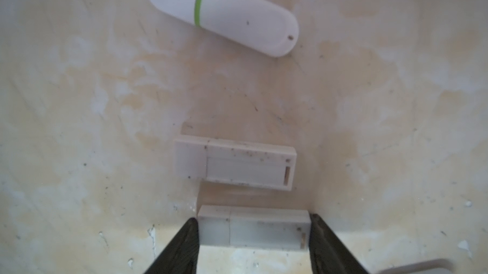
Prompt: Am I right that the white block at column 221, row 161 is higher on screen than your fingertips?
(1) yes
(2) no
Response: 1

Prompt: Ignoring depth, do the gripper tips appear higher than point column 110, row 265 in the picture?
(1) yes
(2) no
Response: 1

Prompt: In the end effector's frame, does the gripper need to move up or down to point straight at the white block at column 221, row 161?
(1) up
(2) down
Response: 1

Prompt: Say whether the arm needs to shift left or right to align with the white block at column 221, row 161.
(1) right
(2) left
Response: 2

